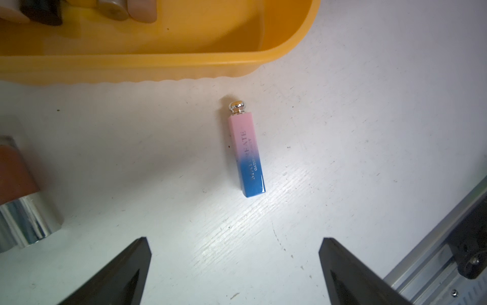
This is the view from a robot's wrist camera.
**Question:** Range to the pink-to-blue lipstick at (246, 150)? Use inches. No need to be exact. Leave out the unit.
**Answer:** 6

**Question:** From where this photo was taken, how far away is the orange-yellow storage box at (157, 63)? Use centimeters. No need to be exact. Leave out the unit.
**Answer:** 9

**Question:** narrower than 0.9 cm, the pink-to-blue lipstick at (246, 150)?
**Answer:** no

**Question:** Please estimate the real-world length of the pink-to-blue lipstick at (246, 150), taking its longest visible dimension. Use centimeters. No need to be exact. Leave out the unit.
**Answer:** 8

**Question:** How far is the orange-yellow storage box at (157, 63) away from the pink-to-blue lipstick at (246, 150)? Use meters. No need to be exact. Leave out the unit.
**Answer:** 0.09

